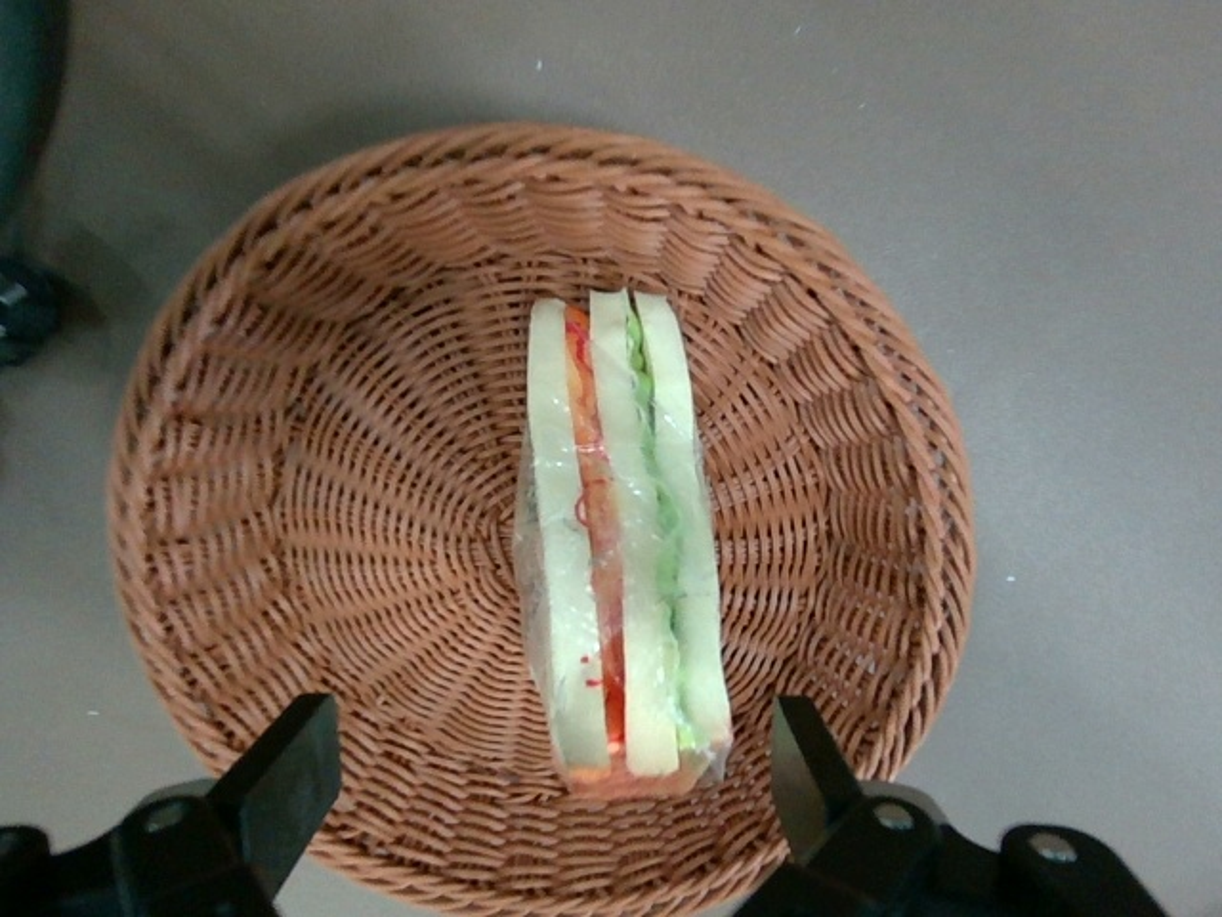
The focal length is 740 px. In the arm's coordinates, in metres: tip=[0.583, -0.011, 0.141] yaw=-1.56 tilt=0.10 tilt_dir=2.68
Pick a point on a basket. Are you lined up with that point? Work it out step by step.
Basket: pixel (287, 497)
Going straight down, the gripper lands at: (571, 656)
Offset right in the picture ≈ -0.123 m
Offset up in the picture ≈ 0.007 m
Picture right, in the arm's axes = (cos(yaw), sin(yaw)) = (cos(-1.56), sin(-1.56)) = (0.011, -1.000)
Picture up, in the arm's axes = (-sin(yaw), cos(yaw)) = (1.000, 0.011)
Move = offset right × picture right + offset up × picture up = -0.123 × (0.011, -1.000) + 0.007 × (1.000, 0.011) = (0.006, 0.123) m
New position = tip + move = (0.583, -0.011) + (0.006, 0.123) = (0.589, 0.112) m
Length of the move = √(0.006² + 0.123²) = 0.123 m
Lined up (within 0.02 m)? 0.123 ≥ 0.02, so no
